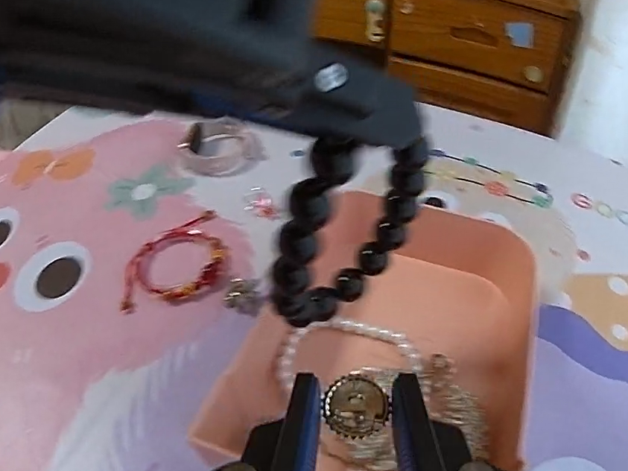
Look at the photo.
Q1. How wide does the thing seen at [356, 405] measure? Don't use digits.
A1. Two centimetres.

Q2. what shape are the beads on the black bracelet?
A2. the black beads are round.

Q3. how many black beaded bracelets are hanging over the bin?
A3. just one

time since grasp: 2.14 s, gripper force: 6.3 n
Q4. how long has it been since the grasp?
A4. it's been 2.14 s since the grasp.

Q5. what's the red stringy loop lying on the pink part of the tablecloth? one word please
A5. bracelet

